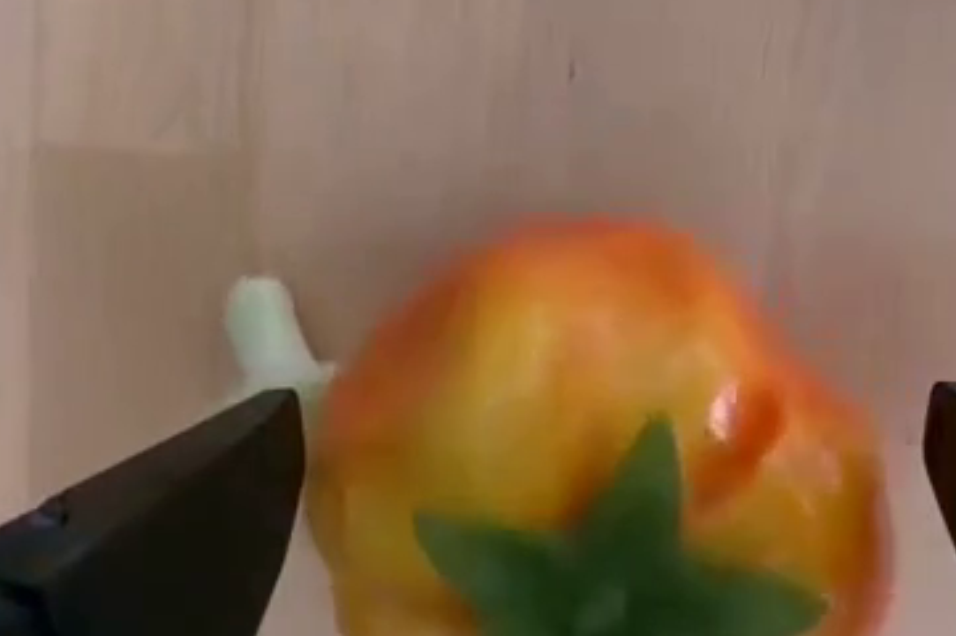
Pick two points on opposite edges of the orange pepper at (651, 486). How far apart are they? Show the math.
Physical span ~ 7.0 cm
Edge pixels: (317, 428), (886, 528)
Span in the image = sqrt((886 - 317)**2 + (528 - 428)**2) = 578 px
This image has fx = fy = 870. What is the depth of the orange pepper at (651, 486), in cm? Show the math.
Distance from the camera = focal length * physical span / span in the image = 870 * 7.0 / 578 = 10.5 cm
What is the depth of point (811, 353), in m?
0.15
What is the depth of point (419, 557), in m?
0.10
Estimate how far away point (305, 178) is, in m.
0.16
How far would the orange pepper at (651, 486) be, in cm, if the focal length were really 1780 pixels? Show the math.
Distance from the camera = focal length * physical span / span in the image = 1780 * 7.0 / 578 = 21.6 cm
